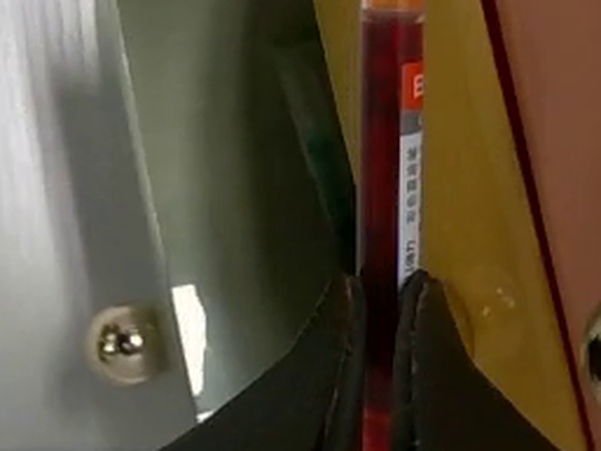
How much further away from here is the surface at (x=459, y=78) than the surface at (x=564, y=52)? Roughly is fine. 3cm.
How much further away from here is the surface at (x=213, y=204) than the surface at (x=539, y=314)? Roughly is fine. 13cm.
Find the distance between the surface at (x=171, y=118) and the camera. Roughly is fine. 28cm.
